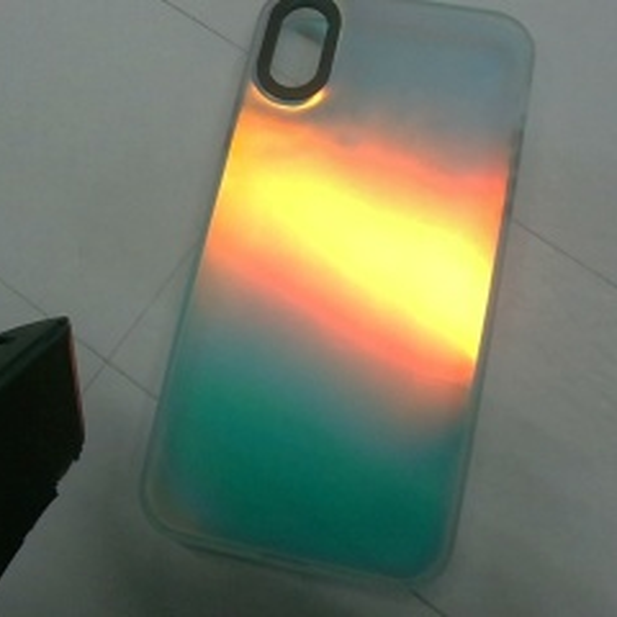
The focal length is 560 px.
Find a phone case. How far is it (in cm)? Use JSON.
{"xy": [343, 296], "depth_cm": 14.7}
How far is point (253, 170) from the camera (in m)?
0.153
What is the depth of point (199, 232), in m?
0.152
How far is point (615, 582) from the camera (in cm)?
13.5
